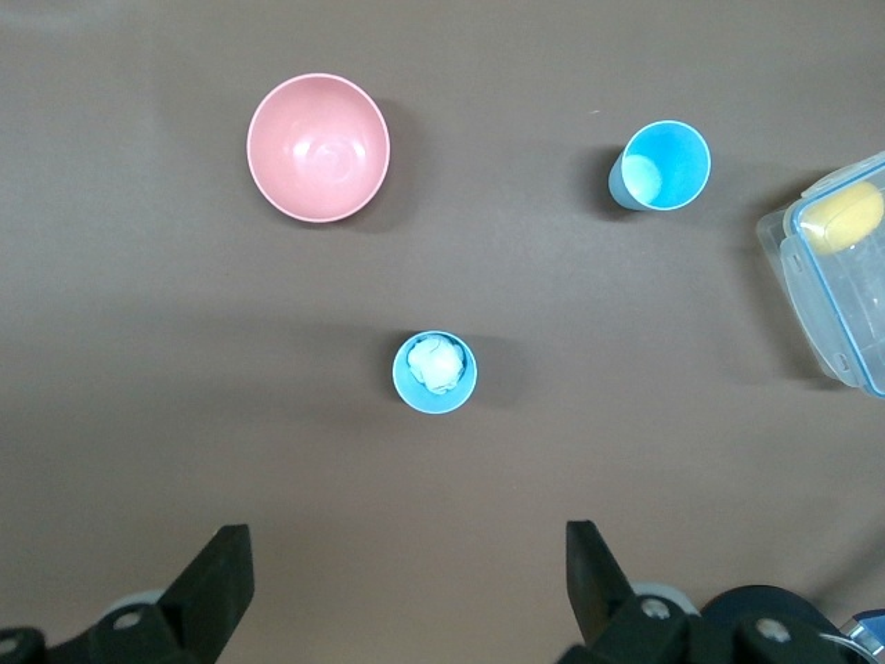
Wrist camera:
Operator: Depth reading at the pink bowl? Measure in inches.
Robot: 20.9 inches.
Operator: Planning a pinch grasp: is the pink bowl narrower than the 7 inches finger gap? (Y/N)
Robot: Y.
